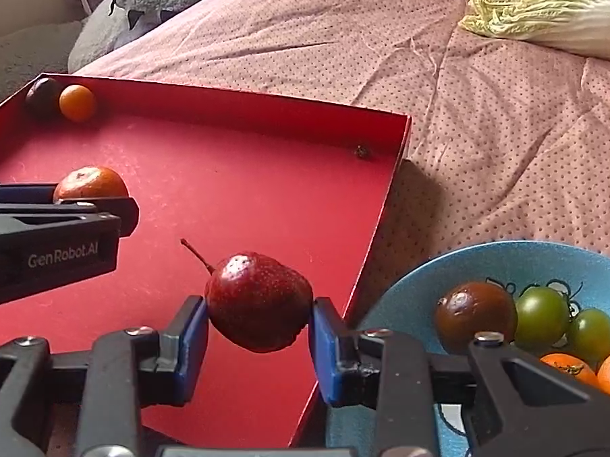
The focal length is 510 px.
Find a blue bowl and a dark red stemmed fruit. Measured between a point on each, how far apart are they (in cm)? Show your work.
Blue bowl: pixel (396, 311), depth ≈ 23.2 cm
Dark red stemmed fruit: pixel (258, 299), depth ≈ 13.5 cm
Offset in the image plane ≈ 7.2 cm
Depth offset = 23.2 - 13.5 = 9.7 cm
Total distance = √(offset in the image plane² + depth offset²) = √(7.2² + 9.7²) = 12.1 cm
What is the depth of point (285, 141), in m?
0.365
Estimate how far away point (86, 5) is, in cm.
132.1
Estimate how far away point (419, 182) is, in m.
0.320
